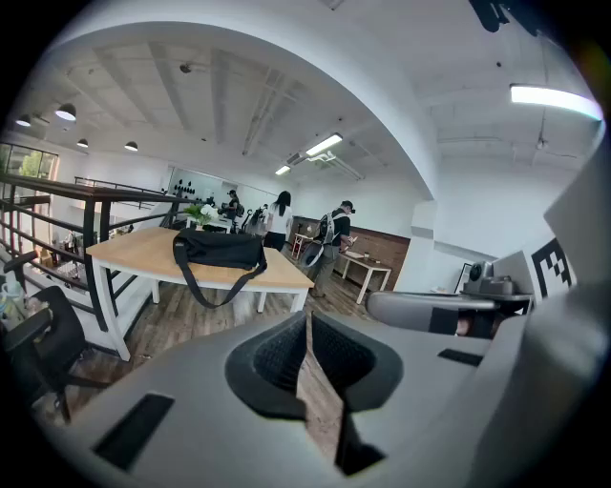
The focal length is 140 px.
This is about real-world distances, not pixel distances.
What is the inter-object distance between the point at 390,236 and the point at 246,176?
5.675m

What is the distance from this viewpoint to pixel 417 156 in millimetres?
1371

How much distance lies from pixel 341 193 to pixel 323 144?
1.703 m

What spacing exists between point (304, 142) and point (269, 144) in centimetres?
135.6

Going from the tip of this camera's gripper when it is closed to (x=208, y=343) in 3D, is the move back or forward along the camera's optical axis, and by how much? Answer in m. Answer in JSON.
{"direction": "back", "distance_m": 0.052}

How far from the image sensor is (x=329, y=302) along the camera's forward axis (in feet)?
7.252

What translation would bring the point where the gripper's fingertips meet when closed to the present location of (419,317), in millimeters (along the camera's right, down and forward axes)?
(70, -1, -33)

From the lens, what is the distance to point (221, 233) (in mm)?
700

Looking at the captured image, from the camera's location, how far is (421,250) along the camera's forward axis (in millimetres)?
2126

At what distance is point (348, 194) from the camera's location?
12.727 ft

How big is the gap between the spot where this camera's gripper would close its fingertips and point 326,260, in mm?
2071

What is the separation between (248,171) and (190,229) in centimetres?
595.4

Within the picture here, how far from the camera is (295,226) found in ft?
19.083

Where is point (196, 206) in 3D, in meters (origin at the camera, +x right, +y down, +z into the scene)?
(-0.733, -0.239, 0.809)

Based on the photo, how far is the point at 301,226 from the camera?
18.109 ft

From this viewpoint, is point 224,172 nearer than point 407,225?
No

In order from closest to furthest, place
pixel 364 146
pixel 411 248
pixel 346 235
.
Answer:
pixel 346 235 < pixel 411 248 < pixel 364 146

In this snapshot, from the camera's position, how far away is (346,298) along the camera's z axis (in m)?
2.488

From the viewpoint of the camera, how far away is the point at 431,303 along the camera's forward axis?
74 millimetres

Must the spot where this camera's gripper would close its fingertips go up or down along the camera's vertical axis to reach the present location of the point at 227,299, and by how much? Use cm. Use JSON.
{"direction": "down", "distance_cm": 20.1}

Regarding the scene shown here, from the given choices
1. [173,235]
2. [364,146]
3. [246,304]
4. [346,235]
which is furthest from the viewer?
[364,146]

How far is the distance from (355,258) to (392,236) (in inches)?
37.19

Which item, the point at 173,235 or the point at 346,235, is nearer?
the point at 173,235

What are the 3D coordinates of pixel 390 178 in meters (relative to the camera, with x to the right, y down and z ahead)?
(1.958, -1.470, 2.885)

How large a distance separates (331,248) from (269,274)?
141.5 centimetres

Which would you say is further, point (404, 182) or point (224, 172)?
point (224, 172)

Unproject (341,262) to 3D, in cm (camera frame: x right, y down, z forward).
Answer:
(94.1, 55.0, 375.7)
